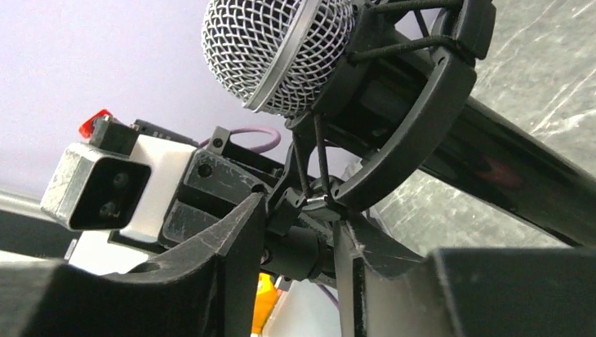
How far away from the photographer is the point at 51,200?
19.0 centimetres

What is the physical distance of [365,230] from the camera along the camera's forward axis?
0.10m

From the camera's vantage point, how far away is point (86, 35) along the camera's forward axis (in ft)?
2.04

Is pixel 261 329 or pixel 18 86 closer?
pixel 18 86

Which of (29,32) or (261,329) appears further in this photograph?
(261,329)

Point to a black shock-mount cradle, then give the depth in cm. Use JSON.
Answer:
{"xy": [427, 101], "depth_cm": 10.7}

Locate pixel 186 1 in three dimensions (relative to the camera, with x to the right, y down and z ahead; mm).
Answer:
(-194, -292, 615)

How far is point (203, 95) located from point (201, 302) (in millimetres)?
660

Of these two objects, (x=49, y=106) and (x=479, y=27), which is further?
(x=49, y=106)

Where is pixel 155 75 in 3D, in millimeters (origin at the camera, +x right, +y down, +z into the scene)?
(-264, -173, 662)

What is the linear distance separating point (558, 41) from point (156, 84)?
0.63 meters

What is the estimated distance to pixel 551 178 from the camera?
15.7 cm

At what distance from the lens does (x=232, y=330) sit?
0.314 feet

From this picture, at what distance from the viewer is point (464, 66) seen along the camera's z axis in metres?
0.11

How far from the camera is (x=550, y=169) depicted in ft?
0.51

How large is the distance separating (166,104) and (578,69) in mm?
641

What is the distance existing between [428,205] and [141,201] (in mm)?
410

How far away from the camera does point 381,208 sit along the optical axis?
62.4cm
